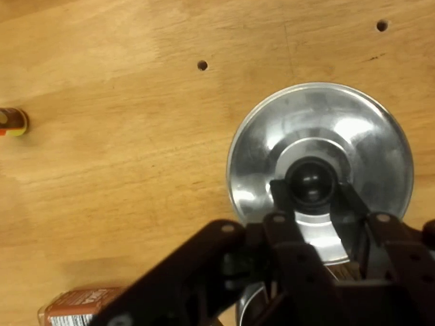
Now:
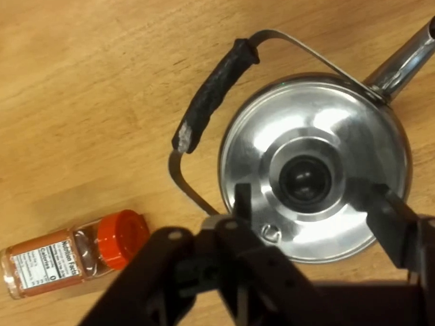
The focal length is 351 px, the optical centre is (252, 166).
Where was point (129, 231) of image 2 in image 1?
hidden
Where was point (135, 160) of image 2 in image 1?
[152, 248]
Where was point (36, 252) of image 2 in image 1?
[69, 317]
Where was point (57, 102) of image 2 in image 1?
[91, 191]
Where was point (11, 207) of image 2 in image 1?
[43, 263]
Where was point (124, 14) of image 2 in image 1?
[156, 135]
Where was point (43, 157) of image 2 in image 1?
[75, 231]
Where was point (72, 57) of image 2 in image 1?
[109, 159]
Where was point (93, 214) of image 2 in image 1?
[113, 281]
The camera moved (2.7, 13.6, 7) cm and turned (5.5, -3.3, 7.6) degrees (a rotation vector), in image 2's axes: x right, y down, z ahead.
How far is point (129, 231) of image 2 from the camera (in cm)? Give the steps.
Match in image 1: hidden, so can't triangulate
Depth ≈ 26.5 cm
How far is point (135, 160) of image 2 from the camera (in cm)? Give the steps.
Match in image 1: (152, 248)
Lens distortion: small
Corrected for the turn = (152, 248) rotated by (-5.5, 3.3, -7.6) degrees = (185, 294)
Parallax in y = 294 − 160 = 134 px
Pixels from centre = 294 − 166 = 128 px
Depth = (focal length × move down − pixels from centre × move ahead) / parallax = (351 × 13.6 − 128 × 7) / 134 = (4773.6 − 896) / 134 = 3877.6 / 134 = 28.9 cm
